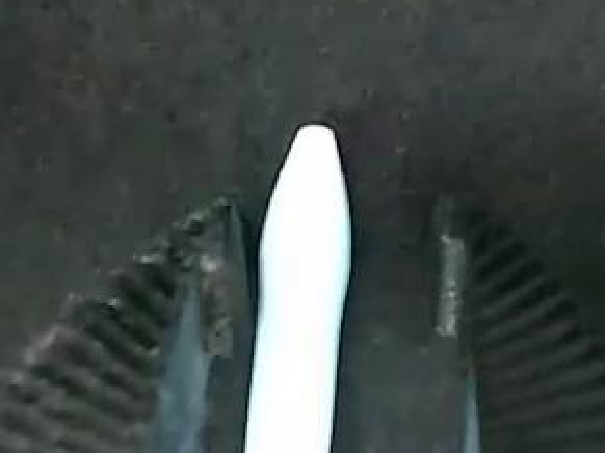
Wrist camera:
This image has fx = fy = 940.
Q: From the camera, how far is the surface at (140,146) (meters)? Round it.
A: 0.12 m
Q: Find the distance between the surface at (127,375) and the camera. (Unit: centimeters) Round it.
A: 10 cm
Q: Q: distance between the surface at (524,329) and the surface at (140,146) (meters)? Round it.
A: 0.05 m
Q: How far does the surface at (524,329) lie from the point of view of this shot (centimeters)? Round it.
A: 11 cm
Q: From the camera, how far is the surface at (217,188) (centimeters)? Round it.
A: 13 cm
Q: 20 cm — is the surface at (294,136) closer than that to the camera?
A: Yes
